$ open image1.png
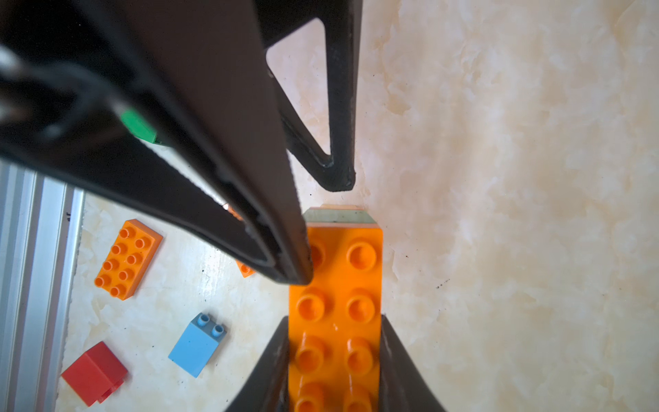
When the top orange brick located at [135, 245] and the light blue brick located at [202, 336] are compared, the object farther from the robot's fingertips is the top orange brick.
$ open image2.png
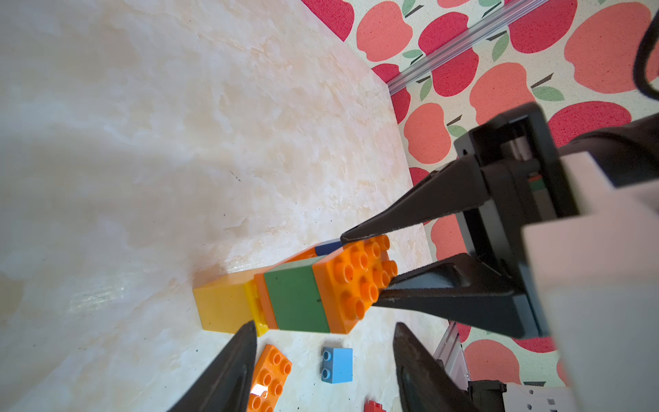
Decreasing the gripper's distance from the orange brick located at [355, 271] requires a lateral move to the right.
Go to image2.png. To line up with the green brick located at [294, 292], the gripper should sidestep left.
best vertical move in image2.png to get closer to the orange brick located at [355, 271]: up
